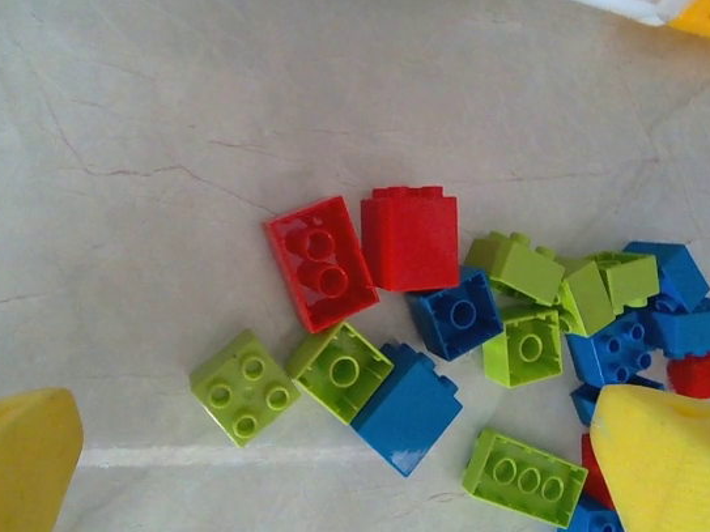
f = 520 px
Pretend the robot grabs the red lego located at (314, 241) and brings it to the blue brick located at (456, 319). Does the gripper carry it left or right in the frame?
right
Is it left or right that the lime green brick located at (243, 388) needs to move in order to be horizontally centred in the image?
right
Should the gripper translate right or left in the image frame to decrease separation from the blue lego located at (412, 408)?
right
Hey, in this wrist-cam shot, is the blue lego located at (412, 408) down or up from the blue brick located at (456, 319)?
down
